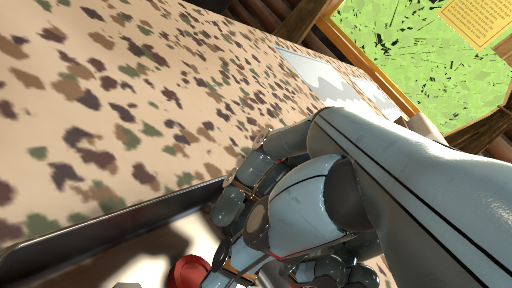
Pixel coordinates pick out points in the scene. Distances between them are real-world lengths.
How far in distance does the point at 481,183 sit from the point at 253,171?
0.493 feet

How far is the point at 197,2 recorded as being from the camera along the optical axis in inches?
95.16

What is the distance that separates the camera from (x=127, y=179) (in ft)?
0.79

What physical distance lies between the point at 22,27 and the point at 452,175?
32.5cm

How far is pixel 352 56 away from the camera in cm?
255.1

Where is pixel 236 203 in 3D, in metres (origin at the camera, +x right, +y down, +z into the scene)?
(-0.012, 0.037, 0.210)

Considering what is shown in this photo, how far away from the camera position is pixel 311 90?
77.0cm

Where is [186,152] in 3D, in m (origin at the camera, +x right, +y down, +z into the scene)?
(-0.064, 0.008, 0.307)

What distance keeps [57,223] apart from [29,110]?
3.42 inches

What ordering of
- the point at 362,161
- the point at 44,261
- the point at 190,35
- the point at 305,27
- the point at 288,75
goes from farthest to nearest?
1. the point at 305,27
2. the point at 288,75
3. the point at 190,35
4. the point at 44,261
5. the point at 362,161

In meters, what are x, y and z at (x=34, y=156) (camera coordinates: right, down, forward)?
(-0.135, 0.008, 0.204)

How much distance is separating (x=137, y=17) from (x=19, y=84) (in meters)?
0.23

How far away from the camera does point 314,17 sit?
103.54 inches

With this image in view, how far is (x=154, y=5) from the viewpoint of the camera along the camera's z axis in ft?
1.60

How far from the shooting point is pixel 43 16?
301 mm

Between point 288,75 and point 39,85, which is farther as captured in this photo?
point 288,75

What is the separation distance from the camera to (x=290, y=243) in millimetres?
124

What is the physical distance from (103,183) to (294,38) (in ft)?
8.70

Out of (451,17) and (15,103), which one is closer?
(15,103)

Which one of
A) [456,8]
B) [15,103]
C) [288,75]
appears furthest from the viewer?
[456,8]

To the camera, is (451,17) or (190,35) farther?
(451,17)

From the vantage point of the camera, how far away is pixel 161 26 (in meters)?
0.46

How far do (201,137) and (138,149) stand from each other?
0.08 metres
